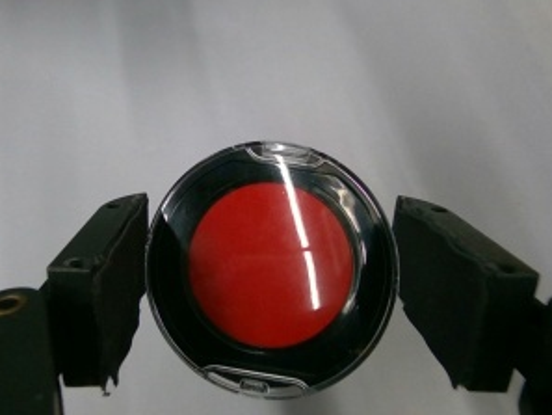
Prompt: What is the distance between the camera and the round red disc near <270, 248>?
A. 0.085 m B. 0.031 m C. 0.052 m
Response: A

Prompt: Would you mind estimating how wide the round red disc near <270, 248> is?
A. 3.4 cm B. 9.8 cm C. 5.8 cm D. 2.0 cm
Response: A

